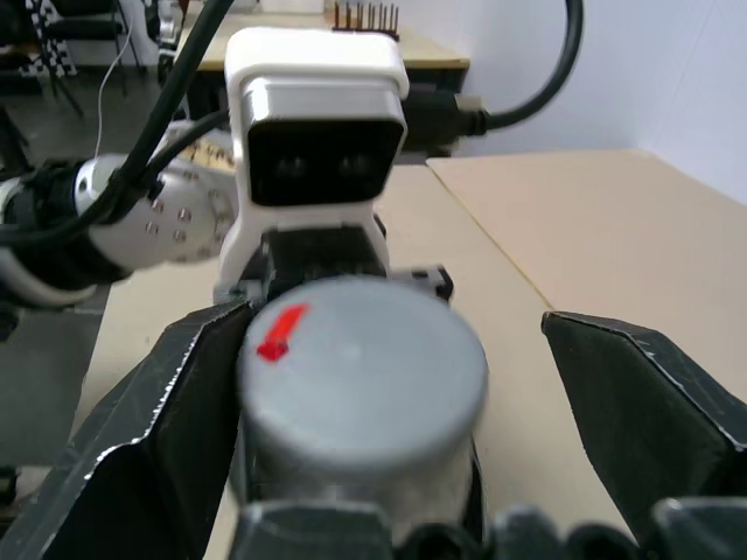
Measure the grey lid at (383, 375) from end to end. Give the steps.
Actual size ≈ 4.4 cm
Opposite edges: (241, 375), (487, 375)
Apparent size = 487 - 241 = 246 px
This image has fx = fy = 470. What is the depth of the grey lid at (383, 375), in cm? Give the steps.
Depth = focal length · actual size / apparent size = 470 · 4.4 / 246 = 8.4 cm
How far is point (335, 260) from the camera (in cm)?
14.2
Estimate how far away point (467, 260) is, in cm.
47.2
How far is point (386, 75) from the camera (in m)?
0.116
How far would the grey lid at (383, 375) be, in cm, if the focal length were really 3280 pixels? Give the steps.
Depth = focal length · actual size / apparent size = 3280 · 4.4 / 246 = 58.7 cm
